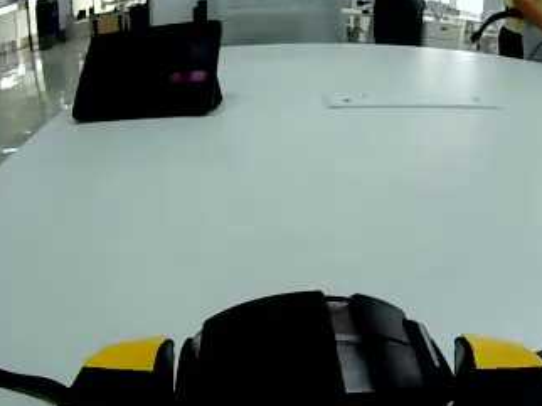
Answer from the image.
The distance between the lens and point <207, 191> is 31.6 centimeters.
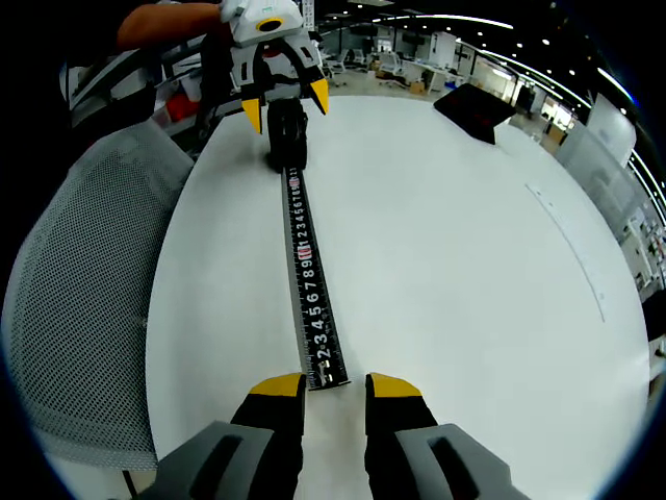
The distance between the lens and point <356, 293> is 16.8 centimeters.
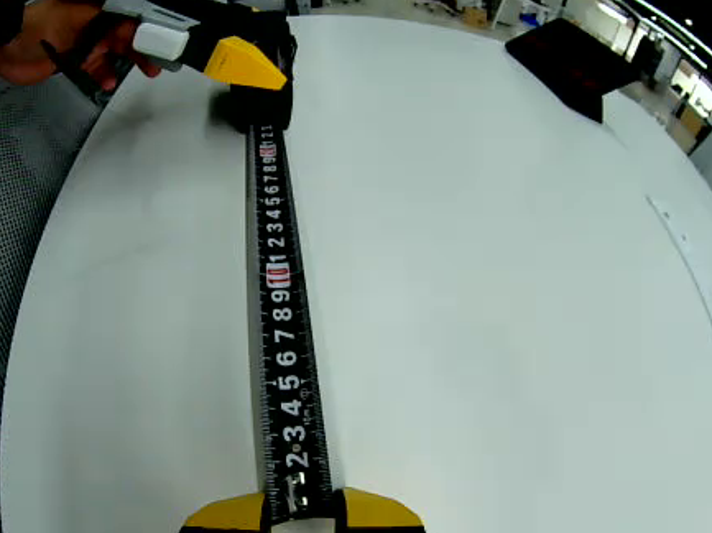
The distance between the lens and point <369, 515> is 7.8 centimeters.
